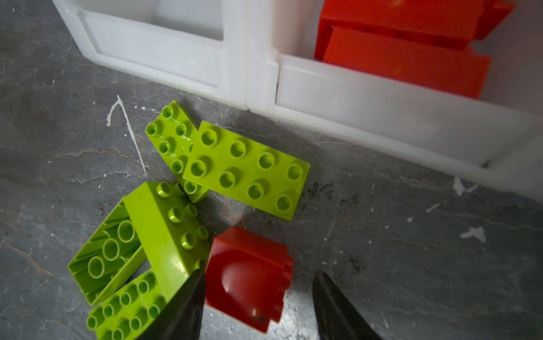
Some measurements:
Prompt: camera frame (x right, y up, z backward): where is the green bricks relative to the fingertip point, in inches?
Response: (-0.3, 2.0, -0.3)

